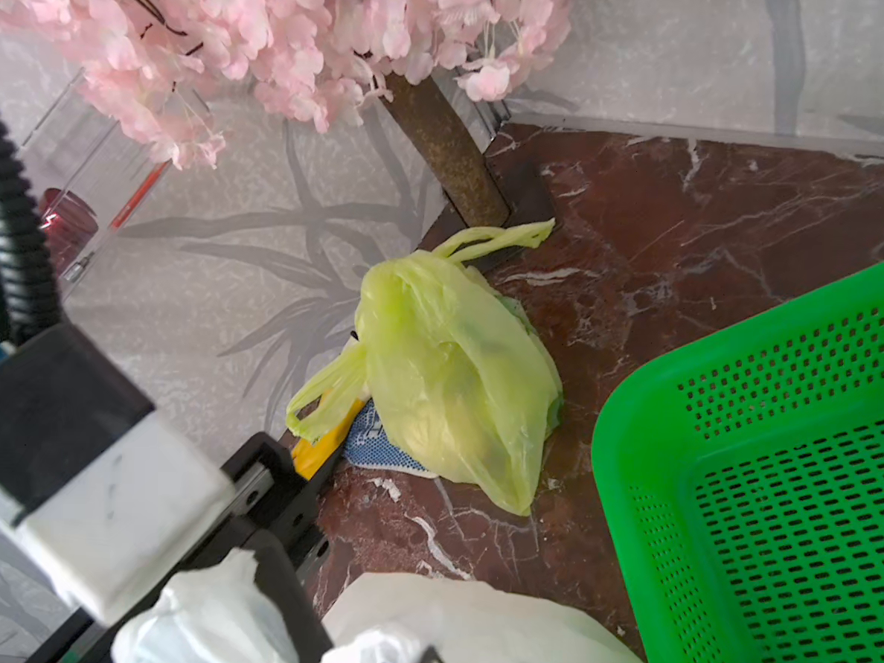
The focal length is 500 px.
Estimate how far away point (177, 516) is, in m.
0.093
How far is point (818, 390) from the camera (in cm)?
34.3
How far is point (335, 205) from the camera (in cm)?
70.1
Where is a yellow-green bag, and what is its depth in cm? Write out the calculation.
Location: (452, 362)
Opposite edges: (359, 305), (557, 375)
Size in pixels = √((557 − 359)² + (375 − 305)²) = 210 px
Real size ≈ 17.4 cm
Distance = focal length × real size ÷ size in pixels = 500 × 17.4 ÷ 210 = 41.4 cm
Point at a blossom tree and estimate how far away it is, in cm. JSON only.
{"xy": [323, 27], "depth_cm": 38.5}
